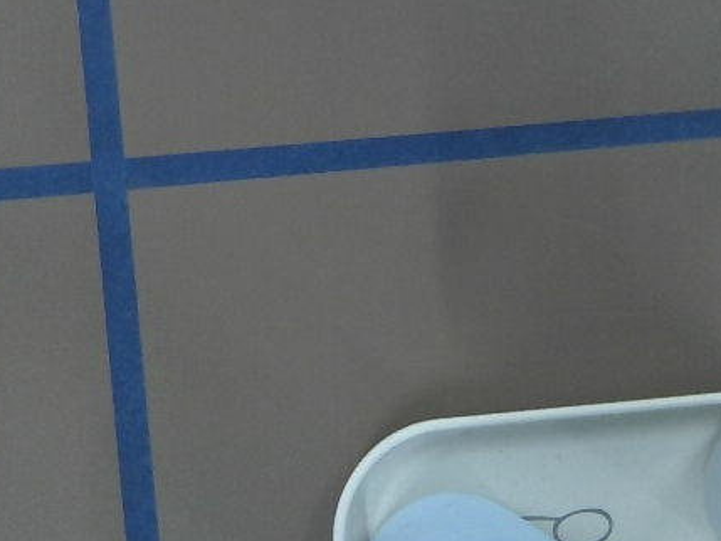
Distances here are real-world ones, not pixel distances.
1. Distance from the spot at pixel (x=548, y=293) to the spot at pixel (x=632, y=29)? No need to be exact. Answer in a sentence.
The spot at pixel (x=632, y=29) and the spot at pixel (x=548, y=293) are 9 centimetres apart.
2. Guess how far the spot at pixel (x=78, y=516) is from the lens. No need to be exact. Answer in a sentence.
Looking through the camera, the spot at pixel (x=78, y=516) is about 24 centimetres away.
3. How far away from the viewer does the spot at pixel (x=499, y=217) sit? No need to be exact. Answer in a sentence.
The estimated depth of the spot at pixel (x=499, y=217) from the camera is 25 centimetres.
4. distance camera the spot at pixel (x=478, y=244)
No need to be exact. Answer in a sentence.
The camera sees the spot at pixel (x=478, y=244) at a depth of 25 centimetres.
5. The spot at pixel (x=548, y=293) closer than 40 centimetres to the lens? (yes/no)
yes
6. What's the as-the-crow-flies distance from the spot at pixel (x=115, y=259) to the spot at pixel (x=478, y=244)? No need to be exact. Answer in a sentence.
The actual distance between the spot at pixel (x=115, y=259) and the spot at pixel (x=478, y=244) is close to 11 centimetres.
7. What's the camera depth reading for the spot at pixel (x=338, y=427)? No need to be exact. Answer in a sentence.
The spot at pixel (x=338, y=427) lies at roughly 25 centimetres from the camera.
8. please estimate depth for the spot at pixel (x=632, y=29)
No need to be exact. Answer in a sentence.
From the lens, the spot at pixel (x=632, y=29) is about 25 centimetres away.
